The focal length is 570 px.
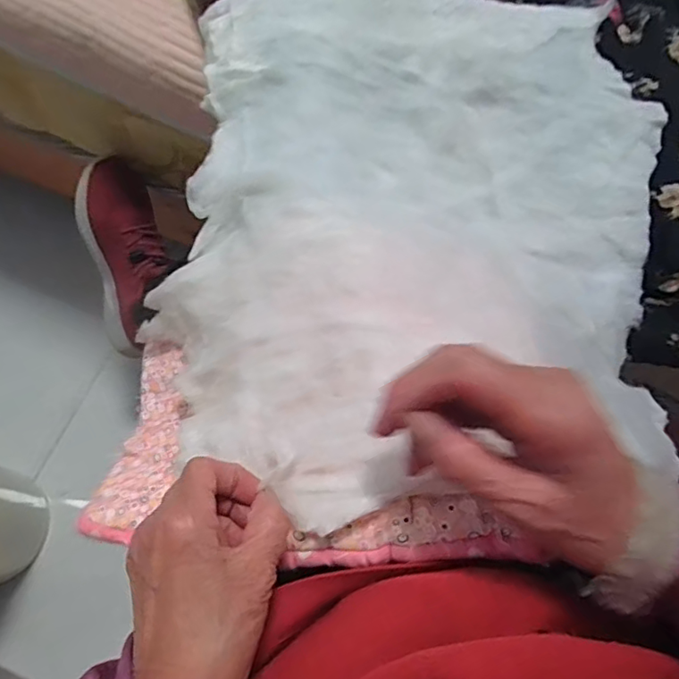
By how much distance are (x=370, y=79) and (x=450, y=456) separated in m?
0.312

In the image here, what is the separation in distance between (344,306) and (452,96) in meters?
0.212

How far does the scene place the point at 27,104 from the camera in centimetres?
67.2

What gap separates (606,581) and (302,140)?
0.314m

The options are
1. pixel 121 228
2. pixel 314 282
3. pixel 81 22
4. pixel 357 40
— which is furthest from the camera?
pixel 121 228

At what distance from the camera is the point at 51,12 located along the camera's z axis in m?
0.536

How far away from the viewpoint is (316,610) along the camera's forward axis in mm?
271

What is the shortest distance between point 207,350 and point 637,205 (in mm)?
337

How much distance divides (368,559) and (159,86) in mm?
455

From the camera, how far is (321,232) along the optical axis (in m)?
0.364

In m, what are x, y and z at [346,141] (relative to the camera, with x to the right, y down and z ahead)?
(0.004, -0.134, 0.408)

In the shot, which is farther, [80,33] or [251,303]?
[80,33]

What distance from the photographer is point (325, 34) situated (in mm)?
425

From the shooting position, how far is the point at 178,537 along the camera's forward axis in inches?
9.27

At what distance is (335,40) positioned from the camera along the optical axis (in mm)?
426

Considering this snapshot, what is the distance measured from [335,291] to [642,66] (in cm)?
36.0

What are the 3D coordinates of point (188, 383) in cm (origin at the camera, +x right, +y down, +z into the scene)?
(-9.8, 2.9, 36.7)

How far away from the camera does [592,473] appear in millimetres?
204

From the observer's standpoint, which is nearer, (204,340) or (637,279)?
(204,340)

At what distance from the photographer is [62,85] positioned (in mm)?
600

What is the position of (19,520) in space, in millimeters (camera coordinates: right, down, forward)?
(-448, 254, 773)

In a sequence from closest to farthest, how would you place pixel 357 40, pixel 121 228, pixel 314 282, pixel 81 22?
pixel 314 282 < pixel 357 40 < pixel 81 22 < pixel 121 228

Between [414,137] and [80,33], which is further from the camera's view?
[80,33]
